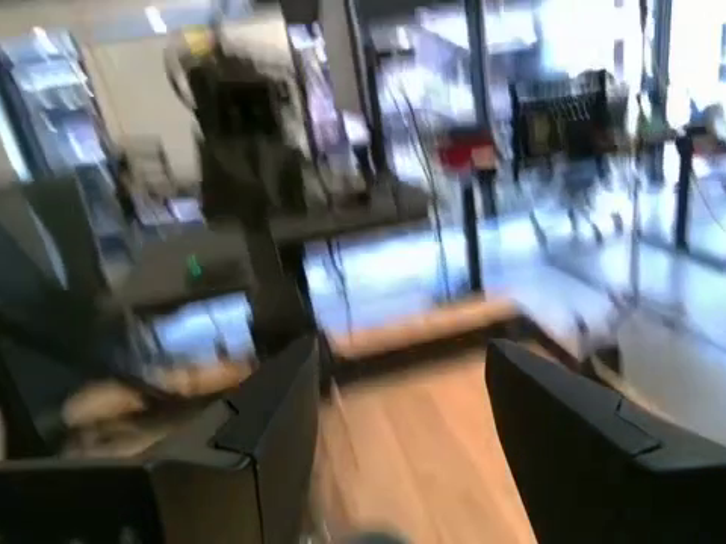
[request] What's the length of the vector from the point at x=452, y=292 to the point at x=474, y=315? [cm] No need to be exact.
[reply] 214
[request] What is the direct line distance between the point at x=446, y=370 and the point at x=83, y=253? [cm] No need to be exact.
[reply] 162
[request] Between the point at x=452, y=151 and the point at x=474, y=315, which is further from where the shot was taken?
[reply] point at x=452, y=151
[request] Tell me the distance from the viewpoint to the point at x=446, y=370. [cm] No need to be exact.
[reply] 71
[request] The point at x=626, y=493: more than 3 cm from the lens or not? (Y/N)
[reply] Y
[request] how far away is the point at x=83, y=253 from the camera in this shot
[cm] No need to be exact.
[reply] 182
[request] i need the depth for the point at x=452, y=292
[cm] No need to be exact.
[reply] 294
